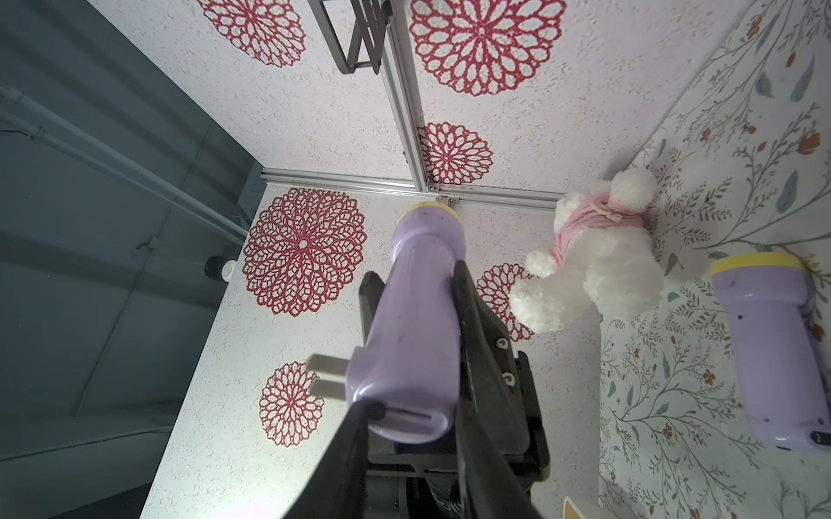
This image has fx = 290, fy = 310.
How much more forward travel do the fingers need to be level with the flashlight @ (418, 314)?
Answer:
1.0 in.
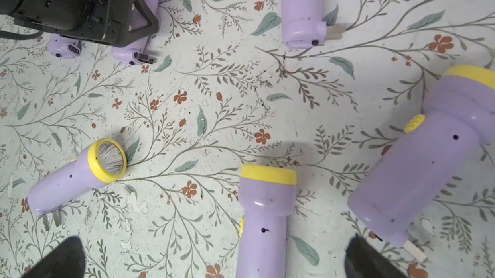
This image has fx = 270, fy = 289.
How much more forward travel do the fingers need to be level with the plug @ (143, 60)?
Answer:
10.1 in.
